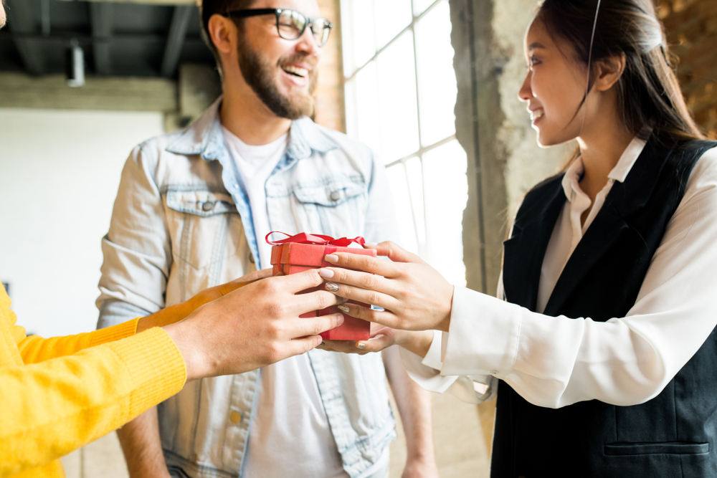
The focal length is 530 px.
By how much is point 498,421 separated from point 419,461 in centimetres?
20

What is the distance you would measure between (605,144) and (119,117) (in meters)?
8.00

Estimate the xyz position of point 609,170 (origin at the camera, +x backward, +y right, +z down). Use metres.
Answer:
(-1.04, 0.49, -0.13)

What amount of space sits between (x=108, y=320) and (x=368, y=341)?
57 cm

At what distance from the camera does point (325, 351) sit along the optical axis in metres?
1.16

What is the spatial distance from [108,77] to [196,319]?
8.09 meters

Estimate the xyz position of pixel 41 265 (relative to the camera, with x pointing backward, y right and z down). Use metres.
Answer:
(-7.13, -4.30, 0.36)

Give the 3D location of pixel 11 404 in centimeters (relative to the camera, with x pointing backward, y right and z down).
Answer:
(-51, -34, 16)

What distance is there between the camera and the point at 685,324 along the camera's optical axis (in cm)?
76

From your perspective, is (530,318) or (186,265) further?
(186,265)

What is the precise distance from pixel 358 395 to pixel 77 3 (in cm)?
623

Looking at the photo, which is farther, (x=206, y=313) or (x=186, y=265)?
(x=186, y=265)

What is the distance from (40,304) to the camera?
6.93 metres

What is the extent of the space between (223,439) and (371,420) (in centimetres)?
32

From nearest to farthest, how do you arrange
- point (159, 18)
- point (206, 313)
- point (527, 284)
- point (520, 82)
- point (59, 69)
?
point (206, 313), point (527, 284), point (520, 82), point (159, 18), point (59, 69)

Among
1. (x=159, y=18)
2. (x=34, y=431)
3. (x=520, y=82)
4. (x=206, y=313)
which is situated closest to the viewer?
(x=34, y=431)

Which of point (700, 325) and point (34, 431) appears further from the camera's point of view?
point (700, 325)

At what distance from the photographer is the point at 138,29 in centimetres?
644

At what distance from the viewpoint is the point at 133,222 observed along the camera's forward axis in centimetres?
113

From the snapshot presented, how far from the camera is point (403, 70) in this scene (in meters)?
2.01

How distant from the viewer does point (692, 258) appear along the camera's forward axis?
30.5 inches

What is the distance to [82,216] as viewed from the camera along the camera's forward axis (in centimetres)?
737

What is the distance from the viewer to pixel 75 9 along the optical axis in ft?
19.1
